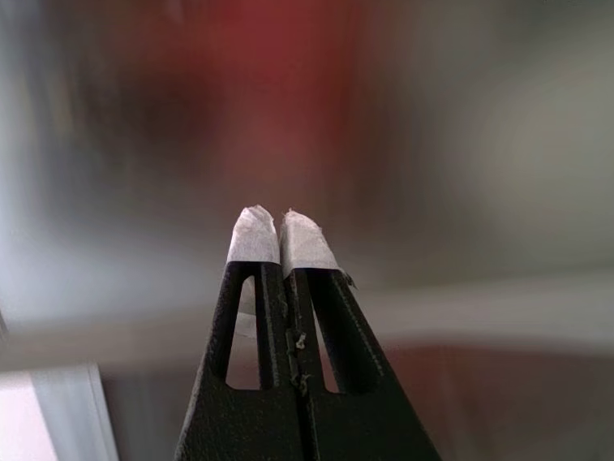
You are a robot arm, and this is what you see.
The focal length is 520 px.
> please estimate depth for the point at (19, 403)
(in inches)
About 32.9 inches.
> What's the z-distance of the point at (18, 407) from the camera, in inches?
About 33.1 inches.
> For the log: distance between the point at (175, 410) and the point at (142, 387), in inches?
About 1.7 inches.
> How far is the point at (142, 387) from where the picture was taken, in inches?
About 19.1 inches.
> Tell me the distance from the viewpoint to the point at (86, 400). (in inches)
About 19.5 inches.
> Depth to the point at (175, 410), please. (in inches)
About 19.9 inches.
